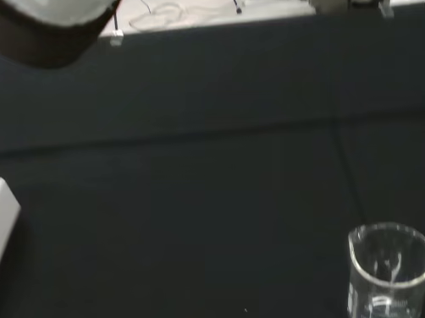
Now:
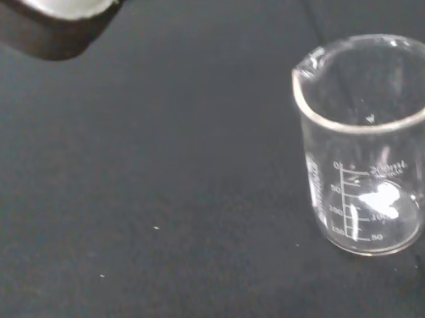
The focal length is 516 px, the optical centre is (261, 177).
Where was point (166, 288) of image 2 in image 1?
out of view
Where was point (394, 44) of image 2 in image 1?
[405, 231]
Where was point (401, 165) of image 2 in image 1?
[405, 302]
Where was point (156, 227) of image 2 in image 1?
[247, 312]
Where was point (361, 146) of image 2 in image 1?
[385, 291]
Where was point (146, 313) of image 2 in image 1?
out of view
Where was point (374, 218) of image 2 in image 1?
out of view
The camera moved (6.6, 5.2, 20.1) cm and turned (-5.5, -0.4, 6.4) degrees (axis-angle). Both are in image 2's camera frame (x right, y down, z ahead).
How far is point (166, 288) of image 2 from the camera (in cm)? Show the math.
Same point in image 1: out of view, so can't triangulate
Depth: about 28.5 cm
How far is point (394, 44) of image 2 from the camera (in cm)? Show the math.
Same point in image 1: (405, 231)
Lens distortion: small
Corrected for the turn = (405, 231) rotated by (5.5, 0.4, -6.4) degrees = (411, 165)
Disparity in y = 165 - 44 = 121 px
Pixels from centre = 165 - 177 = -12 px
Depth = (focal length * move down - pixels from centre * move ahead) / disparity = (516 * 5.2 - (-12) * 20.1) / 121 = (2683.2 - (-241.2)) / 121 = 2924.4 / 121 = 24.2 cm
